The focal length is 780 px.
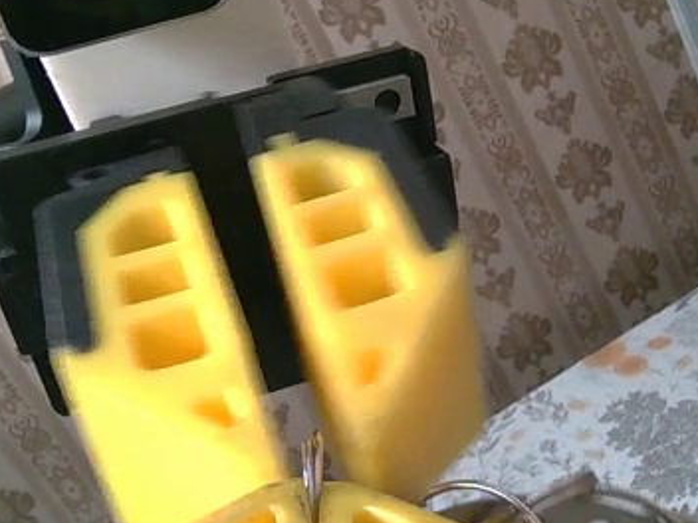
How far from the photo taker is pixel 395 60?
0.18 m

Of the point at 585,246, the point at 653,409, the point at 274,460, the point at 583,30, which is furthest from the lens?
the point at 585,246

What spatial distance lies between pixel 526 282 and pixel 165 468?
78.8 cm

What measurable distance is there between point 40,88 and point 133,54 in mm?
66

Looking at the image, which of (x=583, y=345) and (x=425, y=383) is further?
(x=583, y=345)

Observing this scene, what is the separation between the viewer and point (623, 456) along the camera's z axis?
67.4 cm

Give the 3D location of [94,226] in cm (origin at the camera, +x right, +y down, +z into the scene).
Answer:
(-4.4, -0.6, 13.0)

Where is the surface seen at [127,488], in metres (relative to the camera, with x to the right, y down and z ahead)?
(-0.031, 0.031, 0.107)

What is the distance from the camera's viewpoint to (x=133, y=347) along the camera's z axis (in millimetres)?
110

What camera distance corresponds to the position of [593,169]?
0.84 metres

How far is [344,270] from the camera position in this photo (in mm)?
118

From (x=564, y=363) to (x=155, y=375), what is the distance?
0.84 metres

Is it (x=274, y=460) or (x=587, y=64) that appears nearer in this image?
(x=274, y=460)

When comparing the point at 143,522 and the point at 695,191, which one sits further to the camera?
the point at 695,191

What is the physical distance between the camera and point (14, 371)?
29.69 inches

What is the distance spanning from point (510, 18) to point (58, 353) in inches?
29.60

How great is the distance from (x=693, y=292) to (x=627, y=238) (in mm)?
89

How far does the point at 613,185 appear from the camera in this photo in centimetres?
85.5

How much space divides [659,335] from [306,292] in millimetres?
750

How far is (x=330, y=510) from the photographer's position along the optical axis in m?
0.08

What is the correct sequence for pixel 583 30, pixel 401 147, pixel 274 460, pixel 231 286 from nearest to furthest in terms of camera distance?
pixel 274 460 < pixel 401 147 < pixel 231 286 < pixel 583 30

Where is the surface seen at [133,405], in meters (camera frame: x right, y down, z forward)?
(-0.028, 0.019, 0.102)

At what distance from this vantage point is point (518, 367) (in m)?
0.88
